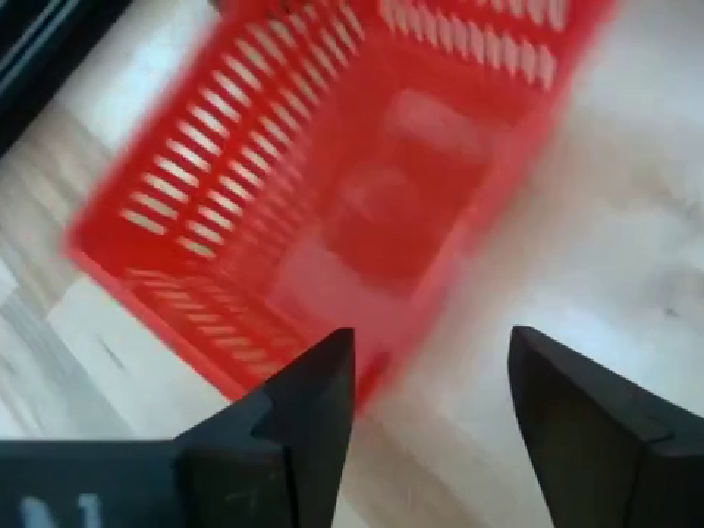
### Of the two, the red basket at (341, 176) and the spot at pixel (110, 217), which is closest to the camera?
The spot at pixel (110, 217).

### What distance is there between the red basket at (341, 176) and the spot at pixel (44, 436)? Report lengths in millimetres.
174 mm.

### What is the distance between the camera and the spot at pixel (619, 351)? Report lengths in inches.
5.9 in.

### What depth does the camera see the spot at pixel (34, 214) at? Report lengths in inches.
10.5 in.

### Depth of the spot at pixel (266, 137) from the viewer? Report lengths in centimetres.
20.7 cm.

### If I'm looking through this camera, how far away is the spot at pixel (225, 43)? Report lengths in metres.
0.178 m.

